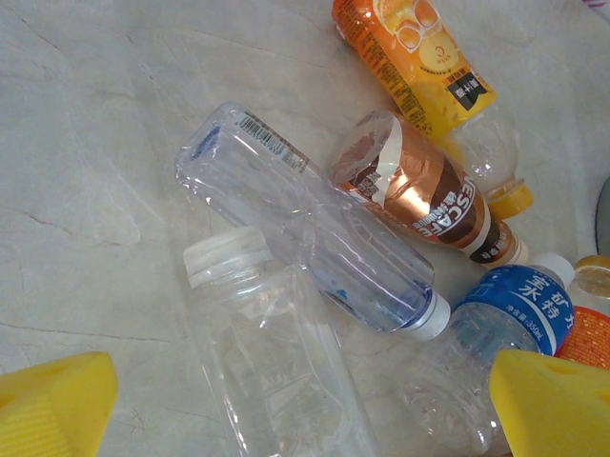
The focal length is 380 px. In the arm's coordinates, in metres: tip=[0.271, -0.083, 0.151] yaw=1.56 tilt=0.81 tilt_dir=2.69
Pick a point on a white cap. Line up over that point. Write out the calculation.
White cap: at (235, 249)
Where the gripper would land: (204, 347)
Gap right in the image ~ 0.001 m
Gap up in the image ~ 0.045 m
Image right, in the arm's axes = (cos(yaw), sin(yaw)) = (cos(1.56), sin(1.56)) = (0.011, 1.000)
Image up, in the arm's axes = (-sin(yaw), cos(yaw)) = (-1.000, 0.011)
Move = gap right * image right + gap up * image up = 0.001 * (0.011, 1.000) + 0.045 * (-1.000, 0.011) = (-0.045, 0.001) m
New position = tip + move = (0.271, -0.083) + (-0.045, 0.001) = (0.226, -0.082) m
Length of the move = sqrt((-0.045)**2 + 0.001**2) = 0.045 m
Lined up before the move (within 0.02 m)? 0.045 >= 0.02, so no
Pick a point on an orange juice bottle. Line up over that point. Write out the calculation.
Orange juice bottle: at (401, 38)
Where the gripper would land: (204, 347)
Gap right in the image ~ 0.108 m
Gap up in the image ~ 0.197 m
Image right, in the arm's axes = (cos(yaw), sin(yaw)) = (cos(1.56), sin(1.56)) = (0.011, 1.000)
Image up, in the arm's axes = (-sin(yaw), cos(yaw)) = (-1.000, 0.011)
Move = gap right * image right + gap up * image up = 0.108 * (0.011, 1.000) + 0.197 * (-1.000, 0.011) = (-0.196, 0.110) m
New position = tip + move = (0.271, -0.083) + (-0.196, 0.110) = (0.075, 0.027) m
Length of the move = sqrt((-0.196)**2 + 0.110**2) = 0.225 m
Lined up before the move (within 0.02 m)? 0.225 >= 0.02, so no
